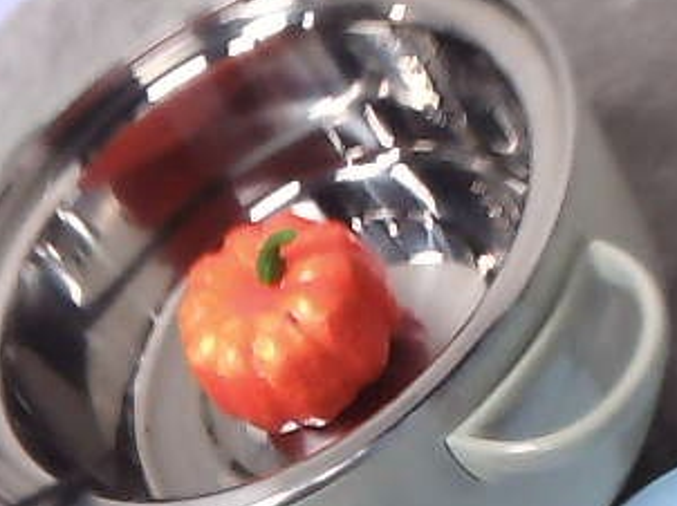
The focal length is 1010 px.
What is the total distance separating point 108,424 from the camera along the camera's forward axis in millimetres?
400

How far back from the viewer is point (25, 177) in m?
0.390

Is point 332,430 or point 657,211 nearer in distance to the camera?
point 332,430

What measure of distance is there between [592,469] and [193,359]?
140mm

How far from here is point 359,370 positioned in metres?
0.340

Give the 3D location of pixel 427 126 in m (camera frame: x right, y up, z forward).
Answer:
(0.036, 0.051, 0.408)

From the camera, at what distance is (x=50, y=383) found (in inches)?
14.88

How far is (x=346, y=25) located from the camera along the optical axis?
0.391 metres

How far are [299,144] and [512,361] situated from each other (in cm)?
19.0

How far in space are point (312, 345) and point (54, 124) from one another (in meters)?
0.143

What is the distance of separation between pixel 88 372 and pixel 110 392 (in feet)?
0.044

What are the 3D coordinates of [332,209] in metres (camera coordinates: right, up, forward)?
(-0.002, 0.019, 0.444)

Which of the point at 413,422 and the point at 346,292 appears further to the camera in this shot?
the point at 346,292

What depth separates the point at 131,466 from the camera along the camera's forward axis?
0.395m

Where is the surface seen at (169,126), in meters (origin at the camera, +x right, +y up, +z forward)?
(-0.068, 0.051, 0.415)

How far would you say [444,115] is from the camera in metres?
0.397

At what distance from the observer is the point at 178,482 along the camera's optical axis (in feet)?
1.272

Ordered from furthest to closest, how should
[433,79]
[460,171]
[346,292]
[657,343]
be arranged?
[460,171] > [433,79] > [346,292] > [657,343]

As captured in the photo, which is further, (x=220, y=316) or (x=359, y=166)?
(x=359, y=166)

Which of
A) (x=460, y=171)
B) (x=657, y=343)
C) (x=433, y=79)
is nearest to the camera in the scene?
(x=657, y=343)

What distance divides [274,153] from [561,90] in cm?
16.6

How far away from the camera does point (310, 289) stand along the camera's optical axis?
34.1cm

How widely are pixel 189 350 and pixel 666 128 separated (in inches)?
9.36
